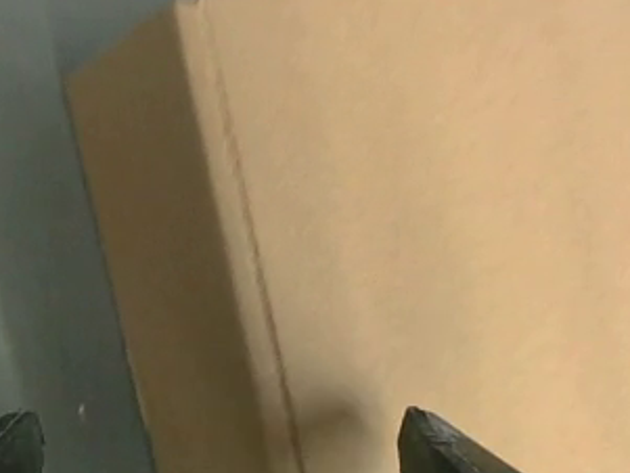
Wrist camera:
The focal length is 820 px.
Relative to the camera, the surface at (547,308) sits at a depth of 18.7 centimetres.
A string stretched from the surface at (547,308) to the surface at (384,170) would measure 5.3 centimetres.
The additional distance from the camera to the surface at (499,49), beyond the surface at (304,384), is 3.4 centimetres.
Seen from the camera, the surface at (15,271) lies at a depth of 18.0 centimetres.
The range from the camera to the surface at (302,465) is 14.8 centimetres.
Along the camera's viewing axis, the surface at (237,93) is 14.6 centimetres out.
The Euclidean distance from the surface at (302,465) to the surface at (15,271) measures 8.1 centimetres.
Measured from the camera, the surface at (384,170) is 16.3 centimetres away.
